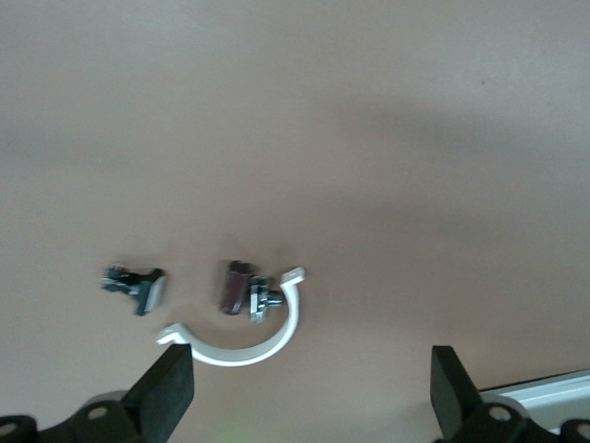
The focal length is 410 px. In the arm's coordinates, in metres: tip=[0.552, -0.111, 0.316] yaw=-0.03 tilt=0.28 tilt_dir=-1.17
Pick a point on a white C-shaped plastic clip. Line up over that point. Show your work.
White C-shaped plastic clip: at (221, 356)
Spot straight below the gripper: (294, 176)
Gap right in the image ≈ -0.107 m
Gap up in the image ≈ -0.238 m
Image right, in the arm's axes = (cos(yaw), sin(yaw)) = (cos(-0.03), sin(-0.03)) = (1.000, -0.030)
Image up, in the arm's axes = (-sin(yaw), cos(yaw)) = (0.030, 1.000)
Move = gap right · image right + gap up · image up = -0.107 · (1.000, -0.030) + (-0.238) · (0.030, 1.000) = (-0.114, -0.235) m
New position = tip + move = (0.552, -0.111) + (-0.114, -0.235) = (0.438, -0.346) m
Length of the move = √((-0.114)² + (-0.235)²) = 0.261 m
Lined up before moving (within 0.02 m)? 0.261 ≥ 0.02, so no
